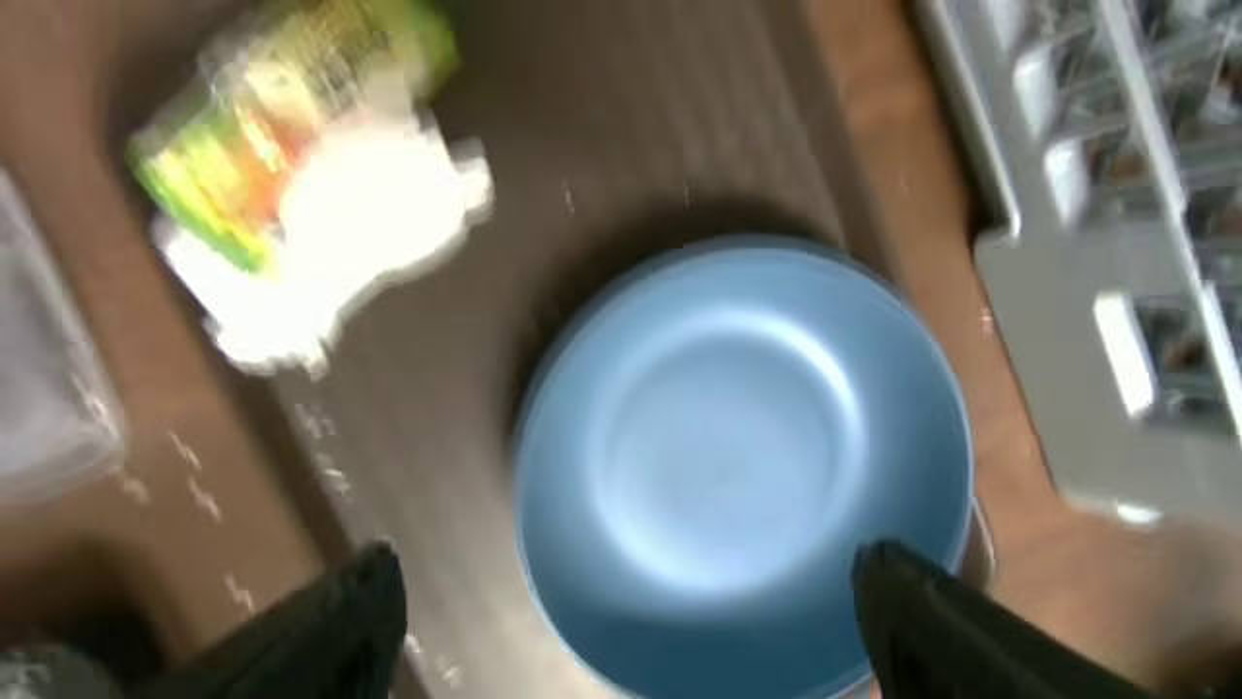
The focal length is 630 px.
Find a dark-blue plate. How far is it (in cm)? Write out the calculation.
Position in the image: (748, 457)
Opposite edges: (515, 466), (973, 466)
Apparent size = 973 - 515 = 458 px
True size ≈ 20.6 cm
Depth = focal length * true size / apparent size = 630 * 20.6 / 458 = 28.3 cm
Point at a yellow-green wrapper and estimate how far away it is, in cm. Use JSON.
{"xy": [292, 117], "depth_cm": 25.1}
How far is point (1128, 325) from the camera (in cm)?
27.5
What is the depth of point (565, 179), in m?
0.290
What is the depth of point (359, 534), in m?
0.282
